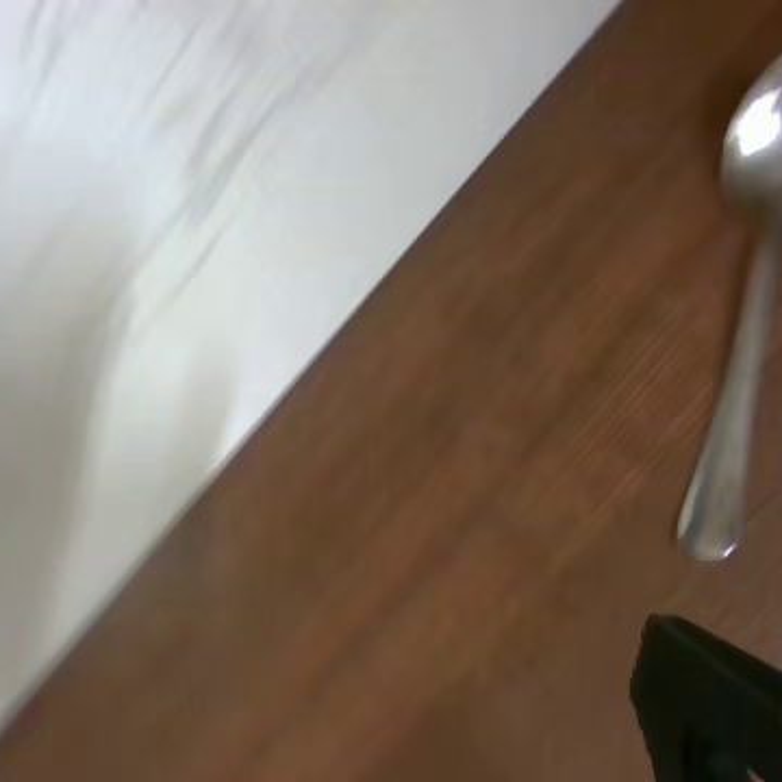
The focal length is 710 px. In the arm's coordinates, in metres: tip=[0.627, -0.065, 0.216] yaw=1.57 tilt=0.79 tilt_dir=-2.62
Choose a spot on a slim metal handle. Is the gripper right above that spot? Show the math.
Slim metal handle: pixel (713, 509)
Spot straight below the gripper: (533, 589)
Error right in the image ≈ 0.068 m
Error up in the image ≈ 0.031 m
Image right, in the arm's axes = (cos(yaw), sin(yaw)) = (cos(1.57), sin(1.57)) = (0.001, 1.000)
Image up, in the arm's axes = (-sin(yaw), cos(yaw)) = (-1.000, 0.001)
Move = error right × image right + error up × image up = 0.068 × (0.001, 1.000) + 0.031 × (-1.000, 0.001) = (-0.031, 0.068) m
New position = tip + move = (0.627, -0.065) + (-0.031, 0.068) = (0.596, 0.003) m
Length of the move = √((-0.031)² + 0.068²) = 0.075 m
Lined up (within 0.02 m)? 0.075 ≥ 0.02, so no
